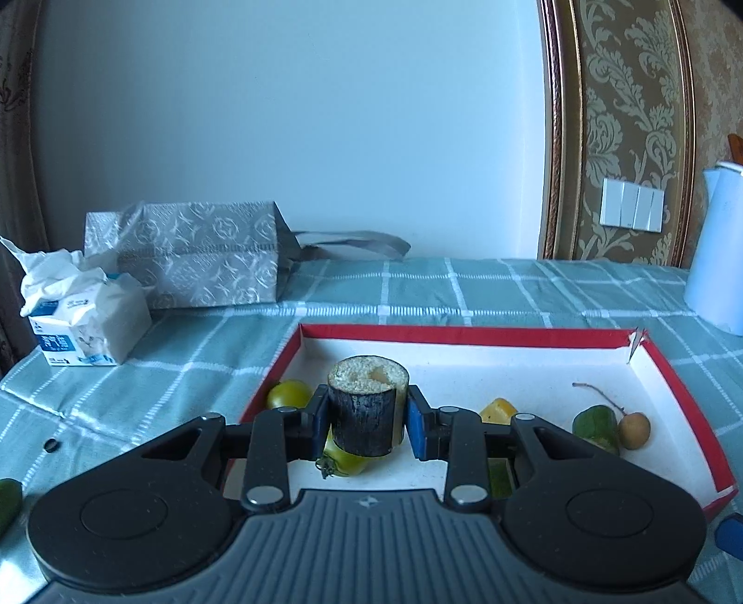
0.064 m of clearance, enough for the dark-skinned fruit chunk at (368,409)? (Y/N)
Y
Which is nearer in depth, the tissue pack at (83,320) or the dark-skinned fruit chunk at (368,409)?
The dark-skinned fruit chunk
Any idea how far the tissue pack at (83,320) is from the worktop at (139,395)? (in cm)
10.1 cm
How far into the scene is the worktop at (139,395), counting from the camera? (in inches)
10.0 in
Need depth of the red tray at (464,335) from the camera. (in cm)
27.7 cm
